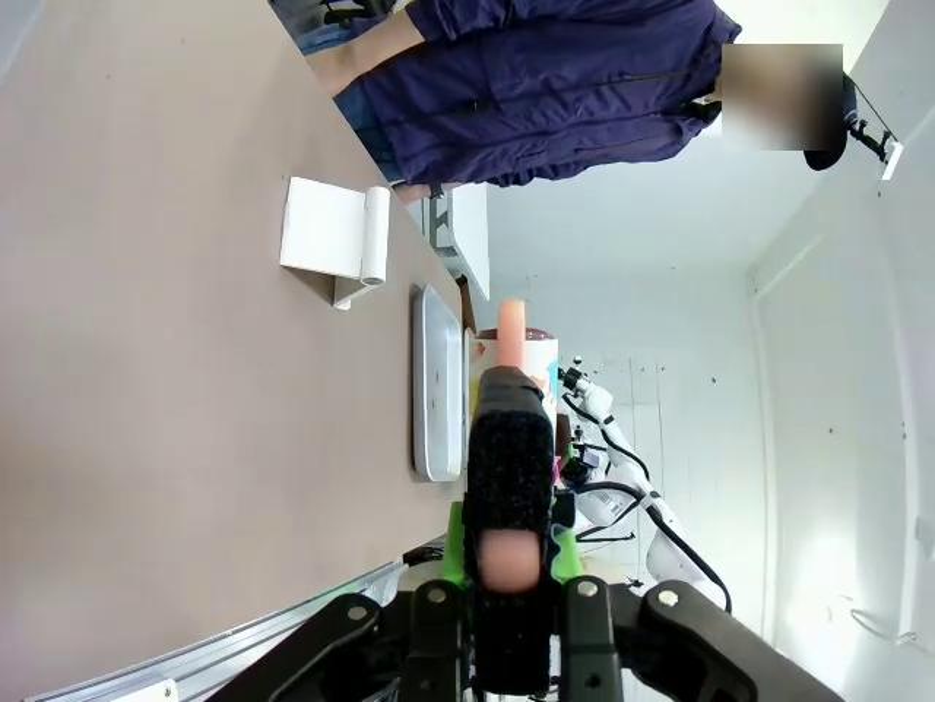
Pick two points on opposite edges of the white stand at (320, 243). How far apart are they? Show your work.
Physical size ≈ 10.7 cm
Endpoints: (283, 239), (386, 250)
Size in pixels = √((386 - 283)² + (250 - 239)²) = 104 px
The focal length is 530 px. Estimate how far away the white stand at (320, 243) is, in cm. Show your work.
Distance from the camera = focal length · physical size / size in pixels = 530 · 10.7 / 104 = 54.5 cm
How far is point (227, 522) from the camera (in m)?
0.388
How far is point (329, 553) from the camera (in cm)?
55.2
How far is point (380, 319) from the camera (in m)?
0.735
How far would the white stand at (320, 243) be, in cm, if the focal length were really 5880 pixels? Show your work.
Distance from the camera = focal length · physical size / size in pixels = 5880 · 10.7 / 104 = 605.0 cm
